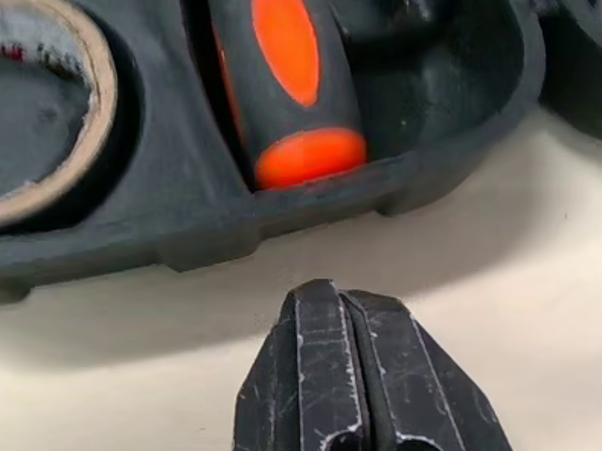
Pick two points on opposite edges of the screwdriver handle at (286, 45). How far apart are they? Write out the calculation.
Real size ~ 2.5 cm
Opposite edges: (221, 62), (339, 33)
Apparent size = sqrt((339 - 221)**2 + (62 - 33)**2) = 122 px
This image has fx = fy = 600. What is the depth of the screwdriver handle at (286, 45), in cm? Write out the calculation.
Depth = focal length * real size / apparent size = 600 * 2.5 / 122 = 12.3 cm
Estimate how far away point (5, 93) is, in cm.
11.7
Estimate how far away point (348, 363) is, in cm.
7.2
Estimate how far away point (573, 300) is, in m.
0.129
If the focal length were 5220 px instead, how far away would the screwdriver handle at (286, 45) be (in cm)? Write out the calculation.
Depth = focal length * real size / apparent size = 5220 * 2.5 / 122 = 107.0 cm
